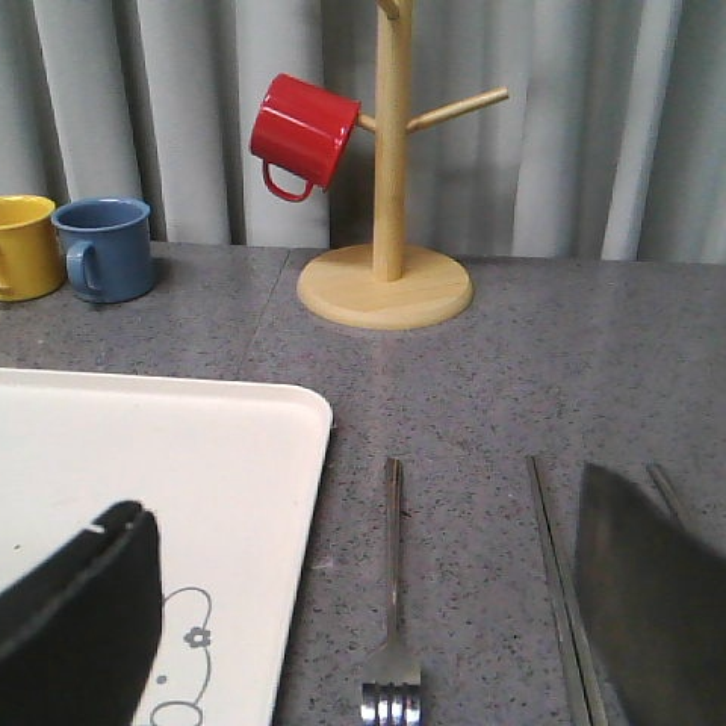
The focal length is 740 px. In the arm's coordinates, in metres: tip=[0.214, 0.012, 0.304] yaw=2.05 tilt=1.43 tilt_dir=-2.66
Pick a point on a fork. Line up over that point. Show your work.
Fork: at (390, 672)
Spot straight below the gripper: below the image
Gap right in the image ≈ 0.001 m
Gap up in the image ≈ 0.124 m
Image right, in the arm's axes = (cos(yaw), sin(yaw)) = (cos(2.05), sin(2.05)) = (-0.461, 0.887)
Image up, in the arm's axes = (-sin(yaw), cos(yaw)) = (-0.887, -0.461)
Move = gap right × image right + gap up × image up = 0.001 × (-0.461, 0.887) + 0.124 × (-0.887, -0.461) = (-0.110, -0.056) m
Target = tip + move = (0.214, 0.012) + (-0.110, -0.056) = (0.104, -0.044) m
Distance to move = √((-0.110)² + (-0.056)²) = 0.123 m
Already lined up (within 0.02 m)? 0.123 ≥ 0.02, so no
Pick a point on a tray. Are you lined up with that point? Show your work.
Tray: at (2, 460)
Spot straight below the gripper: below the image
Gap right in the image ≈ -0.215 m
Gap up in the image ≈ 0.259 m
Image right, in the arm's axes = (cos(yaw), sin(yaw)) = (cos(2.05), sin(2.05)) = (-0.461, 0.887)
Image up, in the arm's axes = (-sin(yaw), cos(yaw)) = (-0.887, -0.461)
Move = gap right × image right + gap up × image up = -0.215 × (-0.461, 0.887) + 0.259 × (-0.887, -0.461) = (-0.131, -0.310) m
Target = tip + move = (0.214, 0.012) + (-0.131, -0.310) = (0.083, -0.298) m
Distance to move = √((-0.131)² + (-0.310)²) = 0.337 m
Lined up (within 0.02 m)? 0.337 ≥ 0.02, so no
